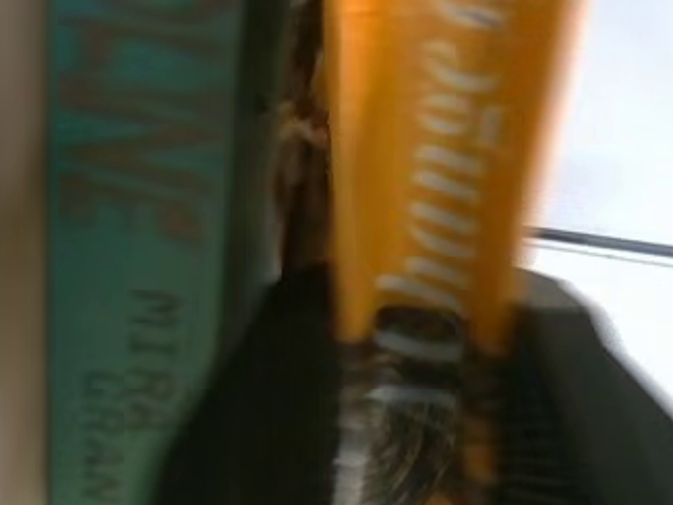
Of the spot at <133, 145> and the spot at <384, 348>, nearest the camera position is the spot at <384, 348>.
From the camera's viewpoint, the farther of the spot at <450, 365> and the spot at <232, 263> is the spot at <232, 263>.
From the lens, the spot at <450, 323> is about 8.0 cm away.
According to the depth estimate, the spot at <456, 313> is 7.9 cm from the camera.
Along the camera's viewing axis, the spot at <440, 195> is 7.4 cm out.
